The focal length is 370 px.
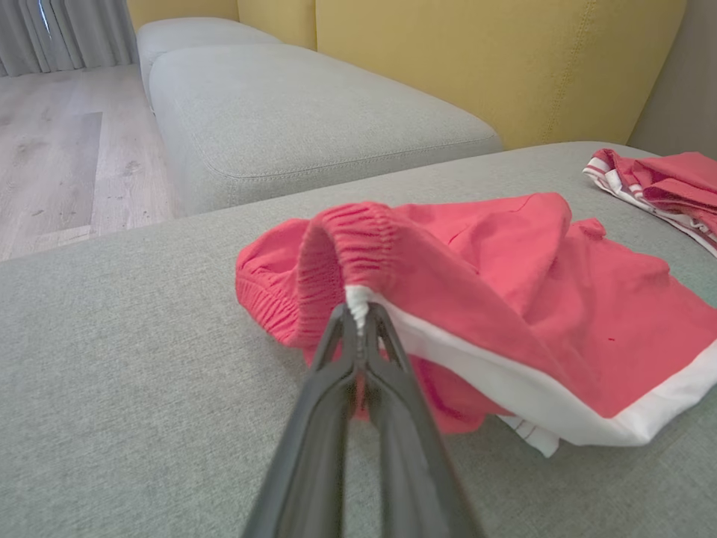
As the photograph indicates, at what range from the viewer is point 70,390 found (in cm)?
18.0

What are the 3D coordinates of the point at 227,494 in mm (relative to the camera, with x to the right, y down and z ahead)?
(-54, 93, 145)

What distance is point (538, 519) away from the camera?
144mm

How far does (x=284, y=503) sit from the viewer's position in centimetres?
5.2

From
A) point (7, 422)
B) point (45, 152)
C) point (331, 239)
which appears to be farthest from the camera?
point (45, 152)

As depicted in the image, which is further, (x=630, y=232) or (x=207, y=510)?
(x=630, y=232)

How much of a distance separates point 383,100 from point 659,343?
640mm

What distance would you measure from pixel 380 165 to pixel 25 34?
335.8 centimetres

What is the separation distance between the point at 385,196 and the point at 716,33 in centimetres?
78.3

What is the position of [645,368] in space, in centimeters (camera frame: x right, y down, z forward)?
(15.9, 5.5, 19.5)

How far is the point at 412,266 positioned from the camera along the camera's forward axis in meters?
0.107

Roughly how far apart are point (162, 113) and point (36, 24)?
269.4cm

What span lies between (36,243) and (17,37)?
2657mm

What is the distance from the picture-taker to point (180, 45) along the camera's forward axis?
4.327 ft

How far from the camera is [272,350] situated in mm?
203

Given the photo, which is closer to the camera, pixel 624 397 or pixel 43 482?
pixel 43 482

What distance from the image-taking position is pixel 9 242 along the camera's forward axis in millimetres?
932

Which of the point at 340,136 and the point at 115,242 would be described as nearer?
the point at 115,242

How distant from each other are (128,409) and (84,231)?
1.035 metres

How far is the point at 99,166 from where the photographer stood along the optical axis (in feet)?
4.285

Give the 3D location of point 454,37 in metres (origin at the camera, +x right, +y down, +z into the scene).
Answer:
(0.211, -0.509, 0.814)

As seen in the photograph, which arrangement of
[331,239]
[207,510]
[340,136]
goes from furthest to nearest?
[340,136] > [207,510] > [331,239]

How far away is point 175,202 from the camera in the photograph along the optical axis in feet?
3.638
